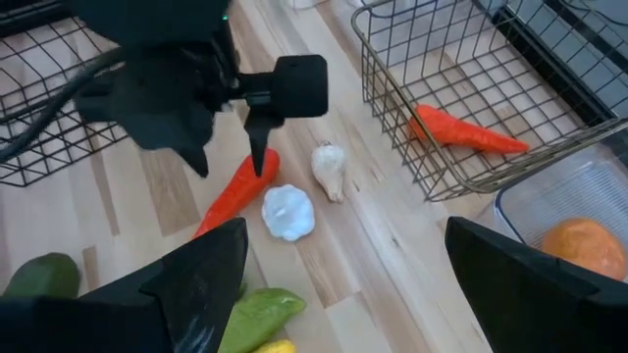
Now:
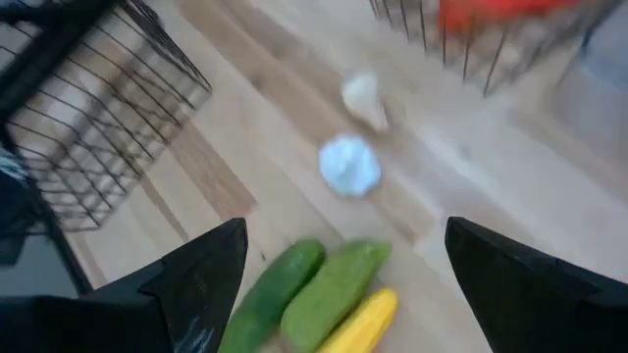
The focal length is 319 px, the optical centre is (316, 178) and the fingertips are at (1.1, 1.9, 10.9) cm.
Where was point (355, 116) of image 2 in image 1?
[316, 175]
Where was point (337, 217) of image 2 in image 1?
[264, 255]
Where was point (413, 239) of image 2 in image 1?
[327, 301]
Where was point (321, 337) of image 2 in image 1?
out of view
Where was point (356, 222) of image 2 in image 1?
[281, 266]
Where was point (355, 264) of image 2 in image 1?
[269, 309]
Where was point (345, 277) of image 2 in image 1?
[256, 319]
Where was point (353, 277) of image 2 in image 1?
[263, 321]
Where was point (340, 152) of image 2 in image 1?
[283, 196]
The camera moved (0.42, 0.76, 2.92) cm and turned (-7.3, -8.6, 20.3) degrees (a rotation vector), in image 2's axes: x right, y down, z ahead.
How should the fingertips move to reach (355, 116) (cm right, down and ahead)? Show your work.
Match in image 1: (316, 175)
Lens distortion: small, but the point shifts too little to triangulate reliably
Depth ≈ 32.8 cm
Right of the camera = (x − centre x) × depth ÷ focal length = (355 − 316) × 32.8 ÷ 319 = 4.0 cm
Down from the camera = (y − centre y) × depth ÷ focal length = (116 − 178) × 32.8 ÷ 319 = -6.4 cm
From the fingertips = (right, down, depth) − fingertips = (4.0, -6.4, 32.8) − (1.1, 1.9, 10.9) = (2.9, -8.3, 21.9) cm
Between the fingers? no
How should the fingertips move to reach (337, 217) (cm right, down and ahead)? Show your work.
Match in image 1: (264, 255)
Lens distortion: small
Without the rotation = (264, 255) rotated by (7.3, 8.6, -20.3) degrees = (334, 218)
Disparity in x = 334 − 337 = -3 px, too small to triangulate
Depth ≈ 33.2 cm
Right of the camera = (x − centre x) × depth ÷ focal length = (337 − 316) × 33.2 ÷ 319 = 2.2 cm
Down from the camera = (y − centre y) × depth ÷ focal length = (217 − 178) × 33.2 ÷ 319 = 4.1 cm
From the fingertips = (right, down, depth) − fingertips = (2.2, 4.1, 33.2) − (1.1, 1.9, 10.9) = (1.1, 2.2, 22.3) cm
Between the fingers? no
